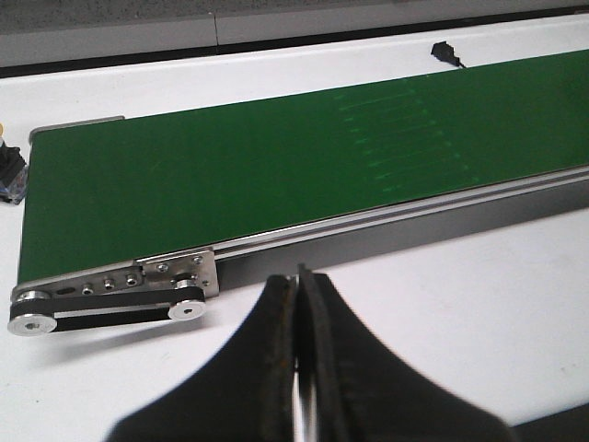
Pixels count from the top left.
The spot at pixel column 160, row 128 has a depth from the camera of 15.9 in.
The estimated depth of the spot at pixel column 1, row 54 from the camera is 20.8 in.
Seen from the camera, of the spot at pixel column 3, row 50 and the spot at pixel column 316, row 168 the further one is the spot at pixel column 3, row 50.
Depth-wise, the spot at pixel column 279, row 67 exceeds the spot at pixel column 286, row 98 by 5.9 in.
As the crow flies, the spot at pixel column 279, row 67 to the spot at pixel column 160, row 128 is 9.3 in.
From the look of it, the spot at pixel column 318, row 123 is 16.4 in from the camera.
